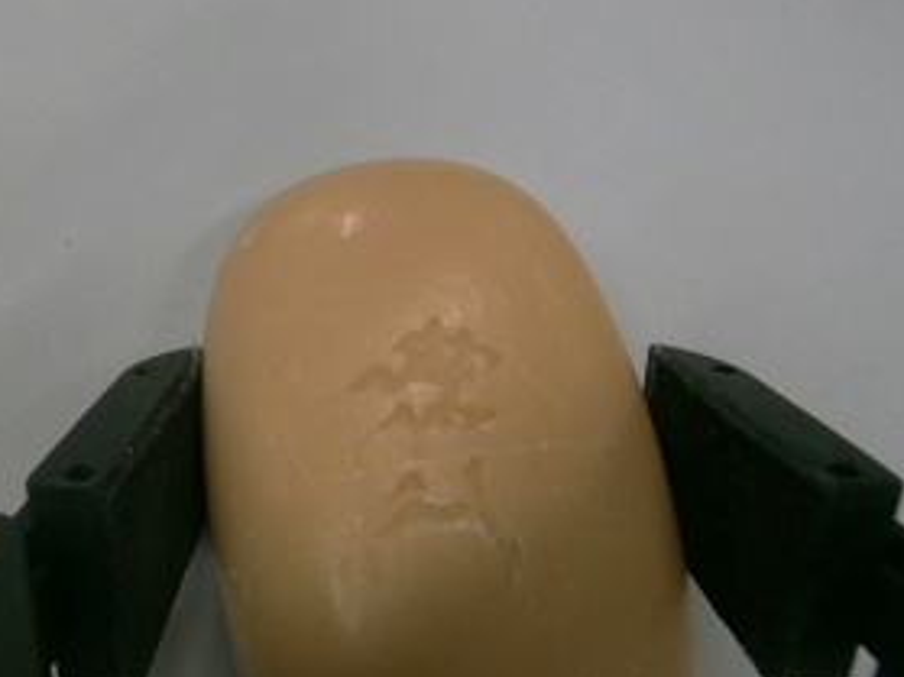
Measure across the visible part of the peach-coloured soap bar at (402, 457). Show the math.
Actual size ≈ 5.1 cm
Edges: (210, 467), (657, 446)
Apparent size = √((657 - 210)² + (467 - 446)²) = 447 px
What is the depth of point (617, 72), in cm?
13.3
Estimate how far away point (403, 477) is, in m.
0.073
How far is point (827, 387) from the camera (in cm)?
11.3
